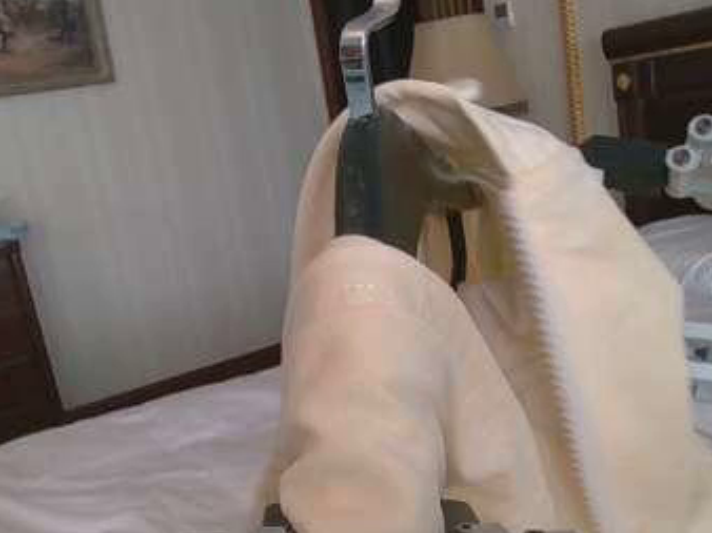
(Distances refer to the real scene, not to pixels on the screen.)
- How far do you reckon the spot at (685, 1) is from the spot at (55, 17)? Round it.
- Roughly 2.4 meters.
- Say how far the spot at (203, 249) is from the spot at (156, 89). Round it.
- Roughly 0.7 meters.
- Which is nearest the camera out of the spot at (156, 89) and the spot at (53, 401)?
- The spot at (53, 401).
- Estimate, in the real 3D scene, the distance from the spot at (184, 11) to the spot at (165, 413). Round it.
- Roughly 2.5 meters.
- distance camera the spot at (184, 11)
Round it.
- Roughly 3.6 meters.
